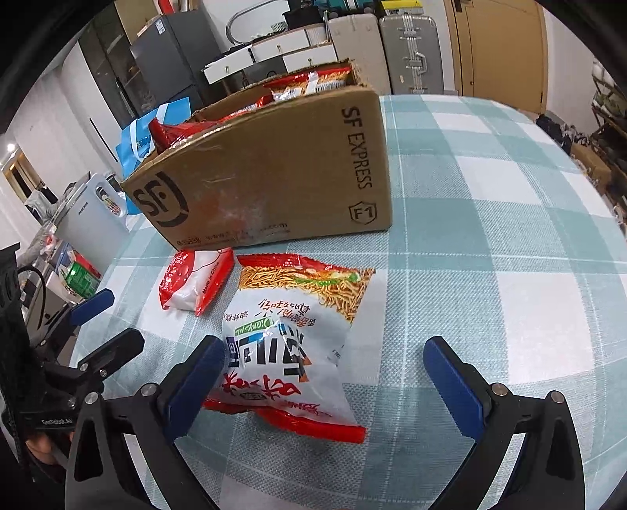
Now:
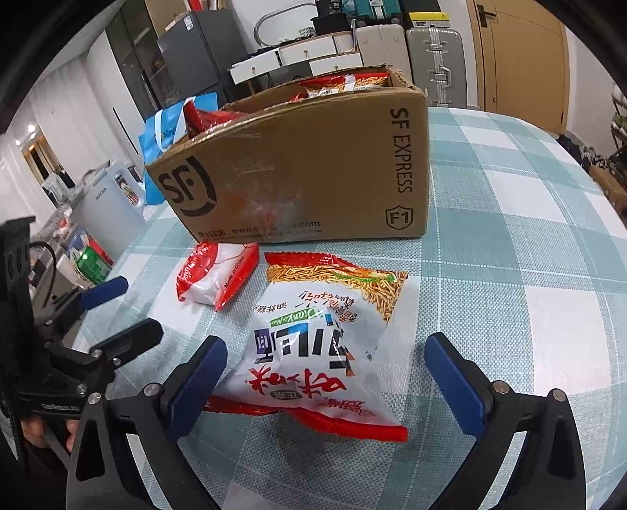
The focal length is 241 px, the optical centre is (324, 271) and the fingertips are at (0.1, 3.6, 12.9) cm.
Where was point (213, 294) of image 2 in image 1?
[193, 300]
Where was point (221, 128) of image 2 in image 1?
[185, 143]
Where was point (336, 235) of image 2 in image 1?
[304, 234]
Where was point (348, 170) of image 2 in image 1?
[307, 172]
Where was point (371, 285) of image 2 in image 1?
[330, 288]
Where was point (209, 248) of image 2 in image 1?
[187, 256]
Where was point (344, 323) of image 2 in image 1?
[303, 328]
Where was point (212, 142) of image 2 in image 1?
[178, 156]
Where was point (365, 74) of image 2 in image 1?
[328, 70]
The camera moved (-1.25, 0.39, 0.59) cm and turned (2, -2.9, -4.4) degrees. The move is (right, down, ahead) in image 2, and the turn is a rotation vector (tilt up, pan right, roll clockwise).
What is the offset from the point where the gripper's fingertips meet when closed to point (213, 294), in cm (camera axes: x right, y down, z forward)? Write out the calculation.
In image 1: (193, 300)
Lens distortion: too large to triangulate
Depth: about 15.4 cm
Right of the camera: about -7.7 cm
Down from the camera: about 1.6 cm
From the fingertips = (right, down, depth) - fingertips = (-7.7, 1.6, 15.4) - (0.1, 3.6, 12.9) = (-7.8, -2.0, 2.5) cm
If I closed now, would that point be between the fingertips? no
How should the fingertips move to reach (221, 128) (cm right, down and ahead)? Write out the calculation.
In image 1: (185, 143)
Lens distortion: too large to triangulate
Depth: about 11.2 cm
Right of the camera: about -5.9 cm
Down from the camera: about -8.2 cm
From the fingertips = (right, down, depth) - fingertips = (-5.9, -8.2, 11.2) - (0.1, 3.6, 12.9) = (-6.0, -11.8, -1.7) cm
If I closed now, would that point be between the fingertips? no
